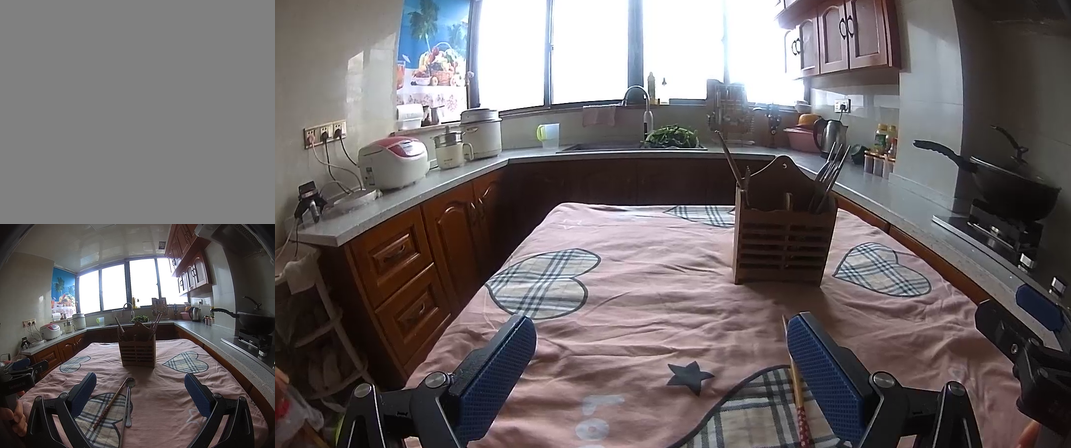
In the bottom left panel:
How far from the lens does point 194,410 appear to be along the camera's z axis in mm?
189

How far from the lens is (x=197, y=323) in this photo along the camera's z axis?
4.217 ft

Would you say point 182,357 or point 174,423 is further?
point 182,357

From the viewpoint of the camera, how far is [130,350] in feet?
1.424

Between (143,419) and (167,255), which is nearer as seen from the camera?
(143,419)

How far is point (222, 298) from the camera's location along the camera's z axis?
65.5 cm

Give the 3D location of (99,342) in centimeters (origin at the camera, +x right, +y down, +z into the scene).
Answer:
(-67.2, -0.5, 168.7)

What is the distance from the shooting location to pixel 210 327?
94.5 cm

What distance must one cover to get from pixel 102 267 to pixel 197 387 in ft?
9.177

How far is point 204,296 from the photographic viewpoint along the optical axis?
1.356m

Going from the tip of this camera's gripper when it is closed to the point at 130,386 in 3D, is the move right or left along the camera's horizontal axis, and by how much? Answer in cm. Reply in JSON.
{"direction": "left", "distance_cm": 3.2}

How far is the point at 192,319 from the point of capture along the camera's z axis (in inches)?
57.92

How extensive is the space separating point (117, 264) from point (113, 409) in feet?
8.668

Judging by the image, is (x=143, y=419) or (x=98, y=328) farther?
(x=98, y=328)

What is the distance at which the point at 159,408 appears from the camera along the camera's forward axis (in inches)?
8.84

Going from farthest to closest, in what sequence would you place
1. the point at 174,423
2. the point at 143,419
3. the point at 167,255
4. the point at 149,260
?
1. the point at 149,260
2. the point at 167,255
3. the point at 143,419
4. the point at 174,423

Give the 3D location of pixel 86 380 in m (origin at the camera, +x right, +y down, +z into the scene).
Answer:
(-0.051, 0.037, 0.087)

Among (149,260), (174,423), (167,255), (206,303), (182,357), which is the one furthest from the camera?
(149,260)

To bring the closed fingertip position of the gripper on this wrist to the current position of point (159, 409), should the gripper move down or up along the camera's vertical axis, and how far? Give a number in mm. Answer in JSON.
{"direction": "down", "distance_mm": 129}

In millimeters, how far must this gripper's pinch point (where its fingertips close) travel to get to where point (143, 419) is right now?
156

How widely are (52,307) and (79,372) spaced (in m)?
1.919

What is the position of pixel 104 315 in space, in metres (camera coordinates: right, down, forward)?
(-0.761, -0.569, 2.132)

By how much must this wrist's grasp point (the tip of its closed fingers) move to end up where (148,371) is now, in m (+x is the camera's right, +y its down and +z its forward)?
(0.032, 0.078, 0.278)

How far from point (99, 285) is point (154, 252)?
147.5 centimetres

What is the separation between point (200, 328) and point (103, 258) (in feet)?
7.646

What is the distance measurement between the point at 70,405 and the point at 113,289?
2.510 m

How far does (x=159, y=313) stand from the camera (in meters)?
1.820
